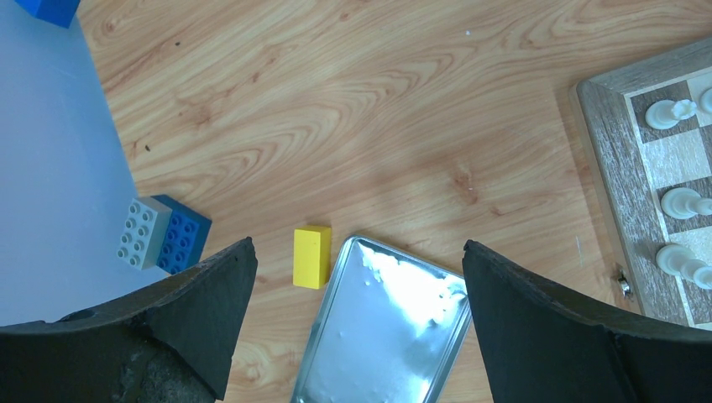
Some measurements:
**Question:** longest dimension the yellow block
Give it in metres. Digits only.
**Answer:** 0.054

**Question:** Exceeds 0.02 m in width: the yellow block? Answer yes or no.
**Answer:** Yes

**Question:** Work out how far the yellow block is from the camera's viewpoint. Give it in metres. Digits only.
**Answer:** 0.305

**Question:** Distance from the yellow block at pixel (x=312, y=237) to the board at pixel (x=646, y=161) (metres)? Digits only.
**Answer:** 0.242

